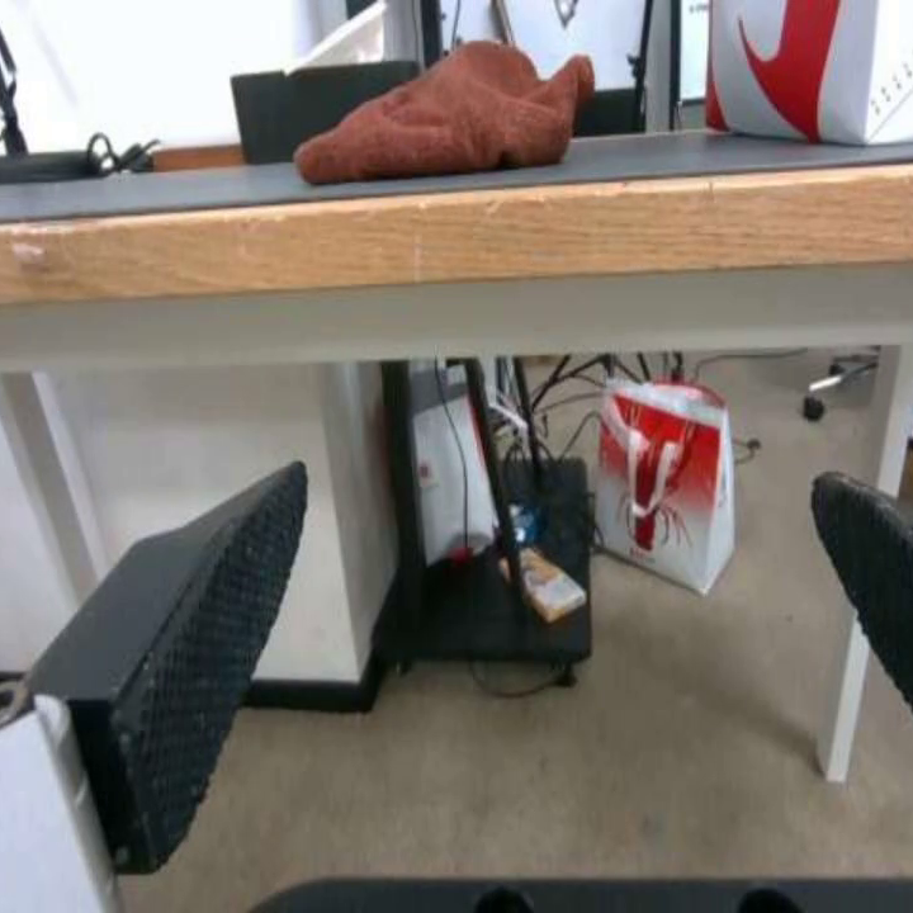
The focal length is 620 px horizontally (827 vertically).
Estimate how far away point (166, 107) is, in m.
0.892
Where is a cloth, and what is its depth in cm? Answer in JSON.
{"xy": [479, 112], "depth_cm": 28.2}
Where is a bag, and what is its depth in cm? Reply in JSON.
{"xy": [666, 505], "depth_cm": 138.4}
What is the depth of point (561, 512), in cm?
150.4
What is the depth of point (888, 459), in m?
0.814
